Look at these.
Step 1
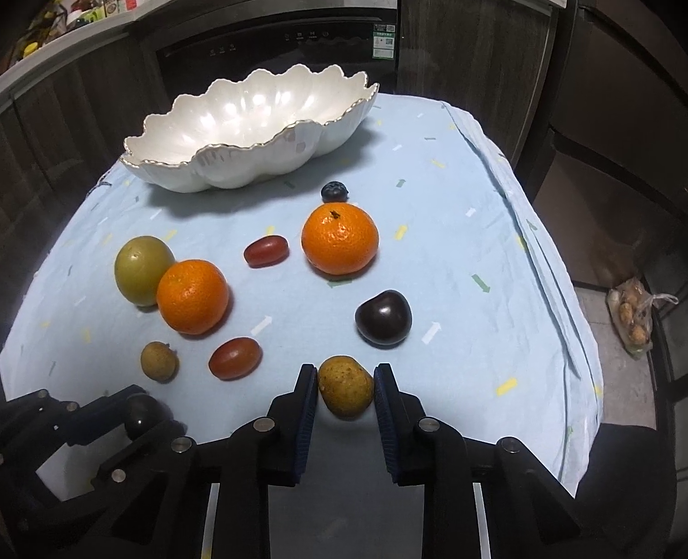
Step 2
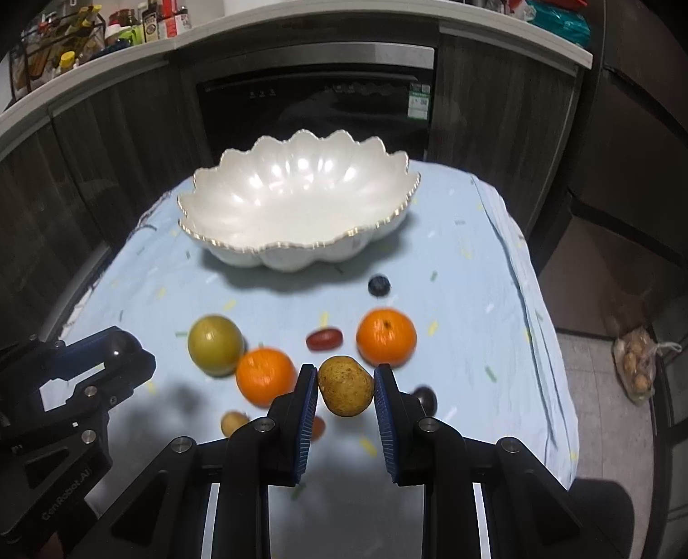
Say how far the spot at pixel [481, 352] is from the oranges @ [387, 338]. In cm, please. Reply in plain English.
They're about 9.1 cm apart.
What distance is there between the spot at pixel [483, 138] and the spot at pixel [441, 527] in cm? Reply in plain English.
About 66.9 cm.
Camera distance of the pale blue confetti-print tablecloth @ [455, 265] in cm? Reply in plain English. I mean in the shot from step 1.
I'd estimate 17.4 cm.
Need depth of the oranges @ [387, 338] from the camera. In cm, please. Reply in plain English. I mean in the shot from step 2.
The oranges @ [387, 338] sits about 19.5 cm away.
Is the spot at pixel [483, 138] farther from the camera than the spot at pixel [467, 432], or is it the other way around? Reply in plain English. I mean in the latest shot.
The spot at pixel [483, 138] sits farther back.
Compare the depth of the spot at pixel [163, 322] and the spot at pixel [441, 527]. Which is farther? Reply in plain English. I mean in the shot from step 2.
The spot at pixel [163, 322], by depth.
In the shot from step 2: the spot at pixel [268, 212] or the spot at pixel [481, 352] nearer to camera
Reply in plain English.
Pretty sure it's the spot at pixel [481, 352].
